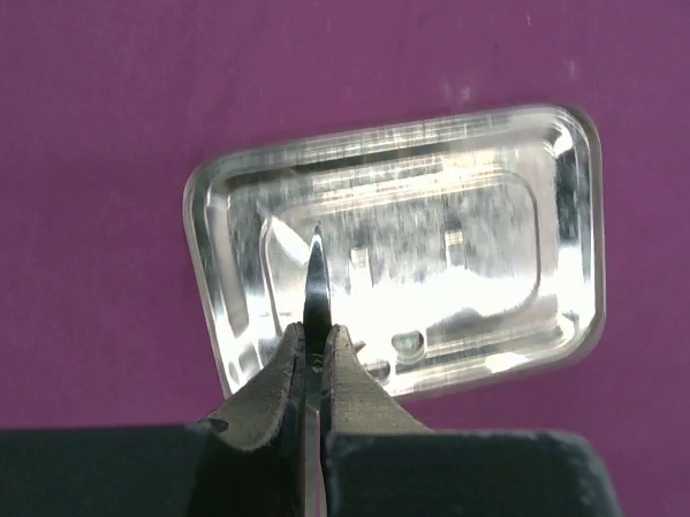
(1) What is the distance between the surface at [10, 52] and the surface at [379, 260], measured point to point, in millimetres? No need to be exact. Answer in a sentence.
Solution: In the real scene, the surface at [10, 52] and the surface at [379, 260] are separated by 221 mm, point to point.
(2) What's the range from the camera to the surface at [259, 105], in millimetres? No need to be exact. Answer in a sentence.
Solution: The distance from the camera to the surface at [259, 105] is 245 mm.
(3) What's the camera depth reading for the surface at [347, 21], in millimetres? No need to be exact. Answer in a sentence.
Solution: The estimated depth of the surface at [347, 21] from the camera is 243 mm.
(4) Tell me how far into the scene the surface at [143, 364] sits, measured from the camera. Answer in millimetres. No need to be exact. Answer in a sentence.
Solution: In camera coordinates, the surface at [143, 364] has a depth of 264 mm.
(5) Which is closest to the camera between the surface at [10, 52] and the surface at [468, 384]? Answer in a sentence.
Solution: The nearer to the camera, of the surface at [10, 52] and the surface at [468, 384], is the surface at [10, 52].
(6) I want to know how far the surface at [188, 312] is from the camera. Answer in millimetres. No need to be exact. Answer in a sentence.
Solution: Looking through the camera, the surface at [188, 312] is about 261 mm away.
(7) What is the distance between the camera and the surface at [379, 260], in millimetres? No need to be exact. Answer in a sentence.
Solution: The camera sees the surface at [379, 260] at a depth of 271 mm.
